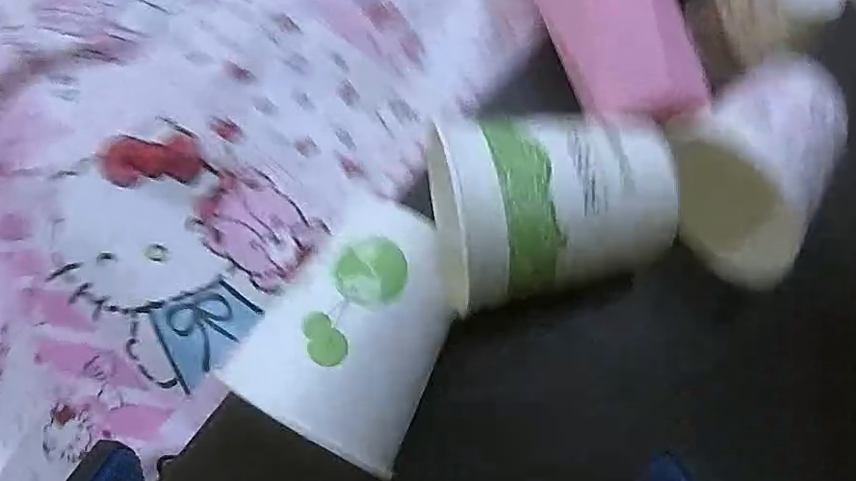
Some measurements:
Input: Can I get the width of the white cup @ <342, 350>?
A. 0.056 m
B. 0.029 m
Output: A
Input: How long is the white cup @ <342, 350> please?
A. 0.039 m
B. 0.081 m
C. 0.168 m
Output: B
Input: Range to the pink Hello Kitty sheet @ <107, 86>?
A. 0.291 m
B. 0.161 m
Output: A
